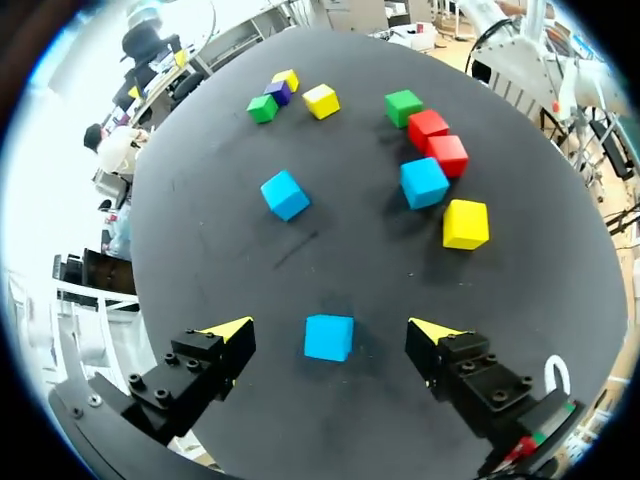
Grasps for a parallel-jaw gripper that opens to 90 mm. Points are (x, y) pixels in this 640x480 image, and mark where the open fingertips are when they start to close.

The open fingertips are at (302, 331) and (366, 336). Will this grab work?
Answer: Yes

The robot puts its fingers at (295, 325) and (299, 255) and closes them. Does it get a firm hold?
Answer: No

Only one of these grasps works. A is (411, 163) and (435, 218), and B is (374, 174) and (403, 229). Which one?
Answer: A

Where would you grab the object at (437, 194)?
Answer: [[404, 160], [430, 224]]

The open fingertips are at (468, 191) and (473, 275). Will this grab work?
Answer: Yes

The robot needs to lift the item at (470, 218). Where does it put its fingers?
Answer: [[453, 266], [464, 196]]

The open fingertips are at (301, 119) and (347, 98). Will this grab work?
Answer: Yes

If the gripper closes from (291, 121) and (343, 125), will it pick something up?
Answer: No

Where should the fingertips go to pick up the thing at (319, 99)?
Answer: [[304, 116], [341, 97]]

